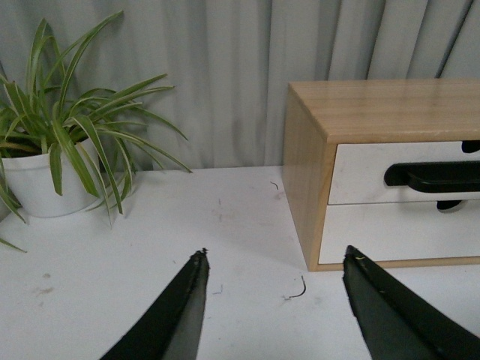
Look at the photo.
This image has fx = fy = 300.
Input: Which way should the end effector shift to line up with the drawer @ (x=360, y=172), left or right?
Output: Going by the photo, right.
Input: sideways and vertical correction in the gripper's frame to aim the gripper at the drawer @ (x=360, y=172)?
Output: The gripper should go 13 cm to the right and 9 cm down.
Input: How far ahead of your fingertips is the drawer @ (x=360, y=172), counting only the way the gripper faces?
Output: About 22 cm along the axis.
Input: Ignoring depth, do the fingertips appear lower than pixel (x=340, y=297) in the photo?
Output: No.
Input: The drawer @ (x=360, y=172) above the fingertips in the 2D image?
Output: Yes.
